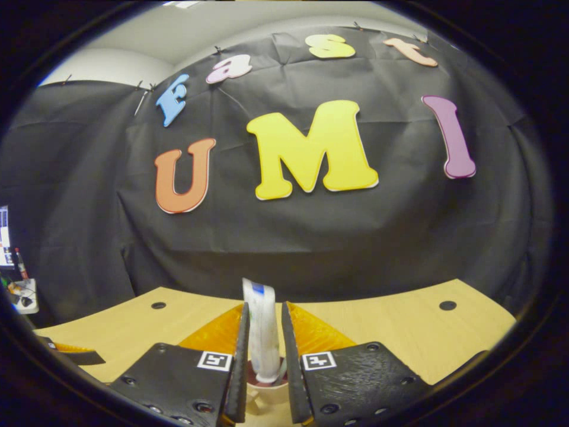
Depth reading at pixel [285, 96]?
54.0 centimeters
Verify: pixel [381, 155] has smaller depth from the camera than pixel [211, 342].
no
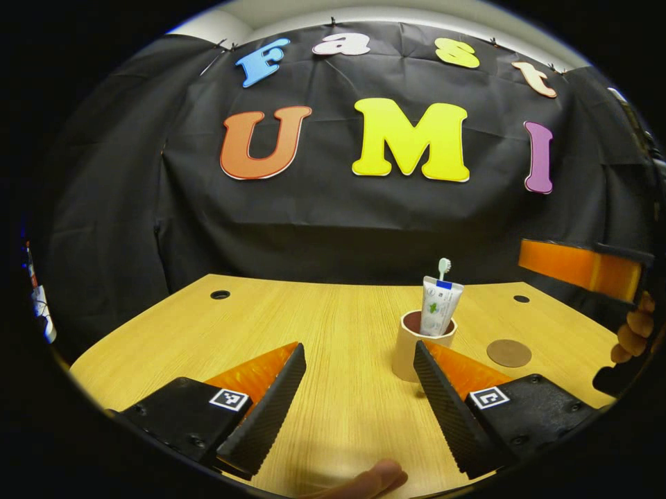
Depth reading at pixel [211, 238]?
64.0 centimeters
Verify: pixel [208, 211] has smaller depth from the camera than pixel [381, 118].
no
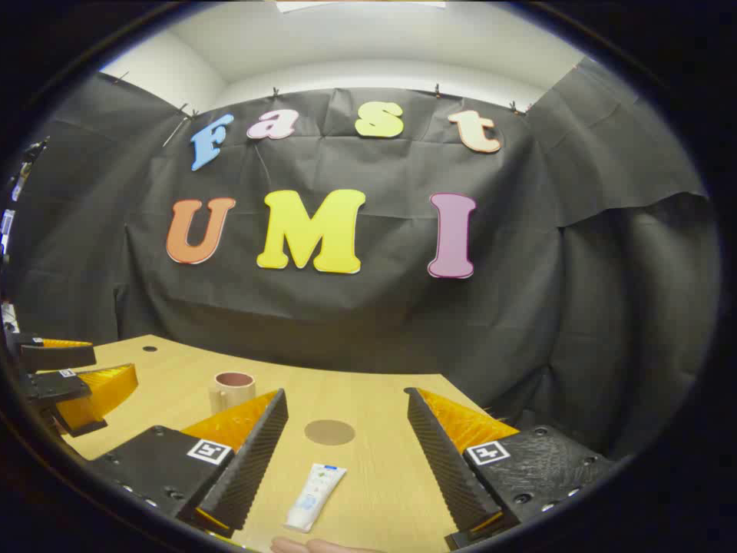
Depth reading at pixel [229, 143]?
86.1 centimeters
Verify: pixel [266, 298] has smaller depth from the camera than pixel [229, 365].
no
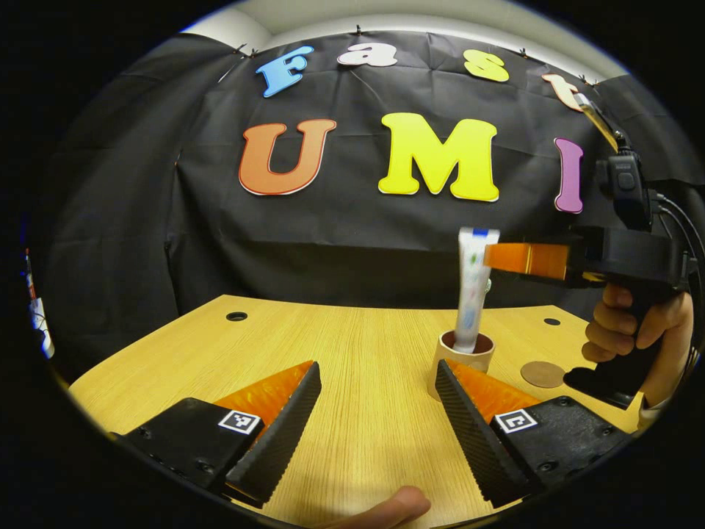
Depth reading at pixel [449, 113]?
52.7 centimeters
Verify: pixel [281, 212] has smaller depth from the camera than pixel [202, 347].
no
